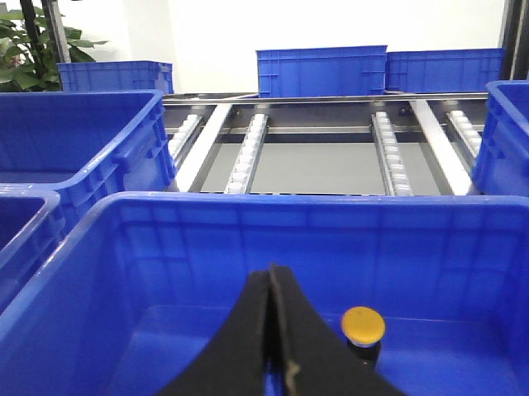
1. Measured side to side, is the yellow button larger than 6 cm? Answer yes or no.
no
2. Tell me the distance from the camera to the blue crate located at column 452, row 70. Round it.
Around 168 cm.
